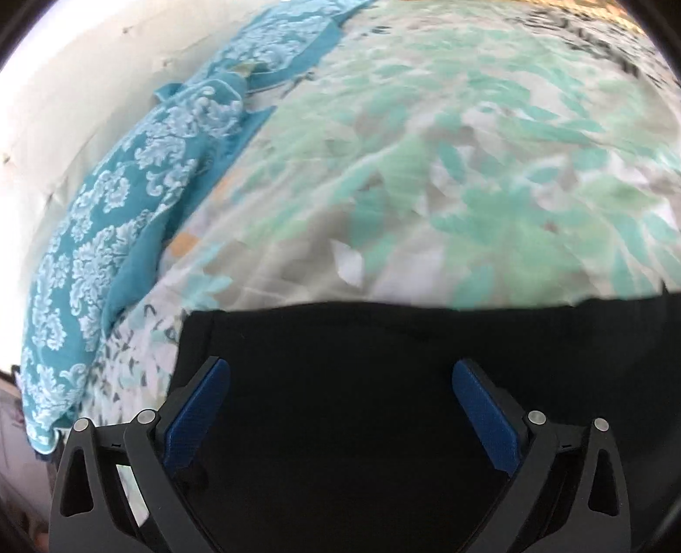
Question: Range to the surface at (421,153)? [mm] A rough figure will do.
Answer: approx. 155 mm

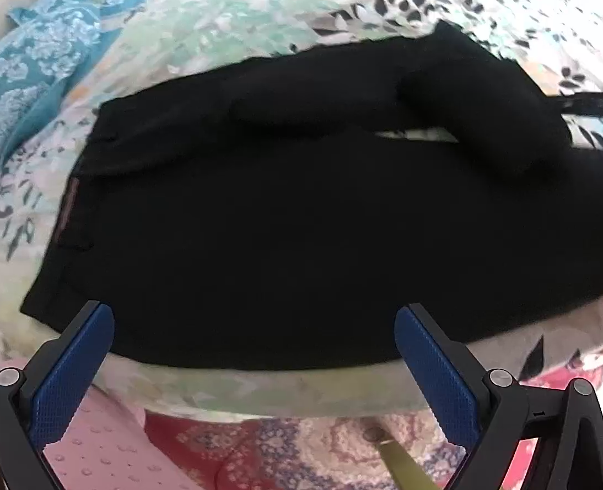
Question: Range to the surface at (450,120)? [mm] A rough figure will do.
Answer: approx. 292 mm

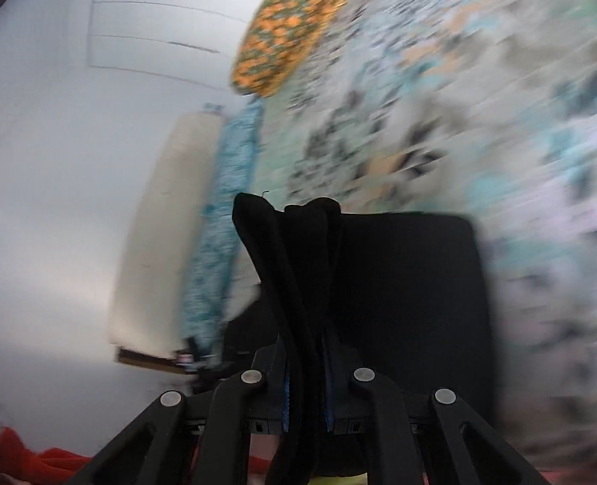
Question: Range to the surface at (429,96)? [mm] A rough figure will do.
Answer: approx. 257 mm

